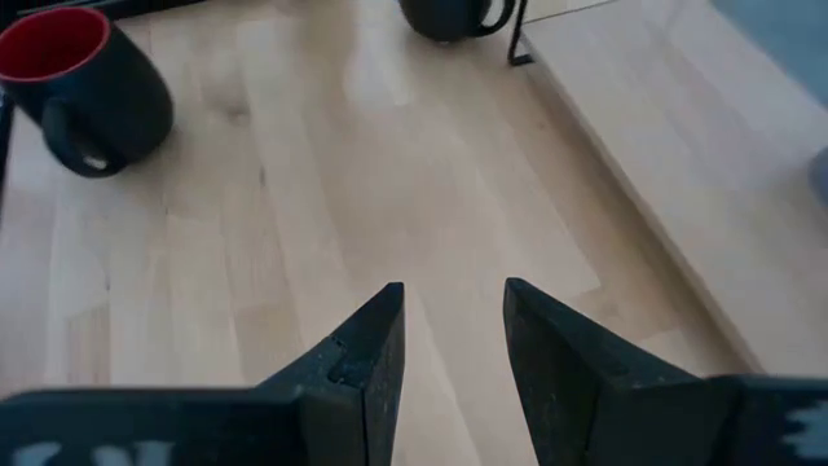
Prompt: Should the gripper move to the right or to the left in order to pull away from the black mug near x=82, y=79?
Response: right

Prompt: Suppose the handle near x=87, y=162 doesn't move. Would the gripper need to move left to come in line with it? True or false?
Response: true

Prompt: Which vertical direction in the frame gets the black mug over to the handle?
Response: down

